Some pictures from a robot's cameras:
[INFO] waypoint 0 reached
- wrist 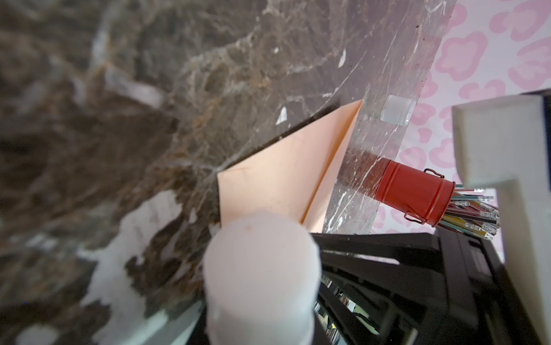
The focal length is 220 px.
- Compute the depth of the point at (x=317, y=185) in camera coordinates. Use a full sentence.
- The distance from the camera to the point at (x=317, y=185) is 142 mm.
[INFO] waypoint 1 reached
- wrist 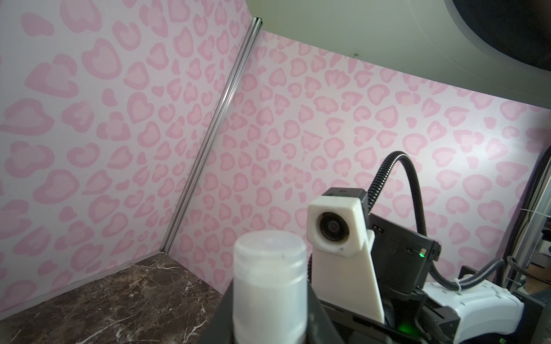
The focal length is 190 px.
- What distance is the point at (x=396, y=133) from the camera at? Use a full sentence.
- The z-distance from the camera to the point at (x=396, y=133) is 660 mm.
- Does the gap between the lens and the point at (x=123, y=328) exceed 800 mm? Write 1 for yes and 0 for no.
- 0
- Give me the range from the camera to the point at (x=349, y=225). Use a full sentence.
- Seen from the camera, the point at (x=349, y=225) lies at a depth of 122 mm.
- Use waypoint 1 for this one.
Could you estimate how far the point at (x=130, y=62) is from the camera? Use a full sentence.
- Seen from the camera, the point at (x=130, y=62) lies at a depth of 447 mm.
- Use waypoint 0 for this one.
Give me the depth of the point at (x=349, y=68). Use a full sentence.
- The point at (x=349, y=68) has a depth from the camera of 126 mm.
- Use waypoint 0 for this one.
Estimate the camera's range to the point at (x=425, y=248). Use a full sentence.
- Looking through the camera, the point at (x=425, y=248) is about 131 mm away.
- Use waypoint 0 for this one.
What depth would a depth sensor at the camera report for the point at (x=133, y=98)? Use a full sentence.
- Relative to the camera, the point at (x=133, y=98) sits at a depth of 41 mm.
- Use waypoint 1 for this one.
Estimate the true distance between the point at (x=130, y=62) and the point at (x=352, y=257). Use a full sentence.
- The direct distance between the point at (x=130, y=62) and the point at (x=352, y=257) works out to 573 mm.
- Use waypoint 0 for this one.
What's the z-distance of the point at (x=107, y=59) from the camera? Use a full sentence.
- Seen from the camera, the point at (x=107, y=59) lies at a depth of 35 mm.
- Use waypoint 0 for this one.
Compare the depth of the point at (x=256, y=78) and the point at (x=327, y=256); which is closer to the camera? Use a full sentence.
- Between the point at (x=327, y=256) and the point at (x=256, y=78), the nearer to the camera turns out to be the point at (x=256, y=78).
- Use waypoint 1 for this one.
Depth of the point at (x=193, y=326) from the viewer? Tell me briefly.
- The point at (x=193, y=326) sits 527 mm from the camera.
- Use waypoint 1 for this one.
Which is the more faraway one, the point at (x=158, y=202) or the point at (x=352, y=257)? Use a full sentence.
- Comparing the point at (x=158, y=202) with the point at (x=352, y=257), the object at greater depth is the point at (x=158, y=202).
